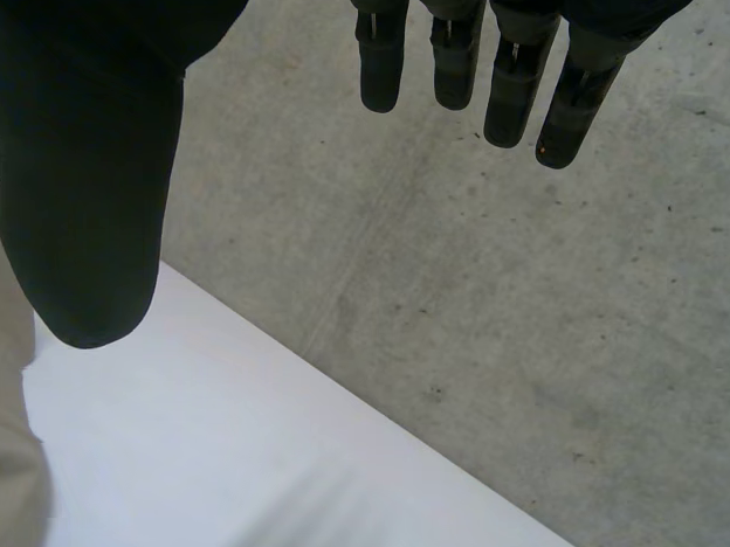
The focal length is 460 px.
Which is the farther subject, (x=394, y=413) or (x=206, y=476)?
(x=394, y=413)

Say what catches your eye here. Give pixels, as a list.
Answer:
- beige cloth (11, 462)

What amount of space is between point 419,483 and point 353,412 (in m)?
0.132

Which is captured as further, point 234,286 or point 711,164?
point 234,286

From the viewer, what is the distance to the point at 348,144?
719 mm

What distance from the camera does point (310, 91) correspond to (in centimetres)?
73.9

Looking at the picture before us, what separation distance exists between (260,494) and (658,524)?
504 millimetres

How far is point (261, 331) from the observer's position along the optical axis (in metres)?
0.757

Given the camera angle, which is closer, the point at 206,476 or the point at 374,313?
the point at 206,476

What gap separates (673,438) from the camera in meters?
0.580

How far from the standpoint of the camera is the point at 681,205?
0.575m

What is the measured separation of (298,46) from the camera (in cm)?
74.5

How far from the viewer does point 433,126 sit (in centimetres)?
67.5

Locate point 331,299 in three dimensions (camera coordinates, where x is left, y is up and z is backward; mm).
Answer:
(53, -41, -730)

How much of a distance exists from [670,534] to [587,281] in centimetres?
33.5

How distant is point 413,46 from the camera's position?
0.683m

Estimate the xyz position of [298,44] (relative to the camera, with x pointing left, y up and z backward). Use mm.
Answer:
(108, 373, -745)

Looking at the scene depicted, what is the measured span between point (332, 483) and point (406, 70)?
0.575 meters
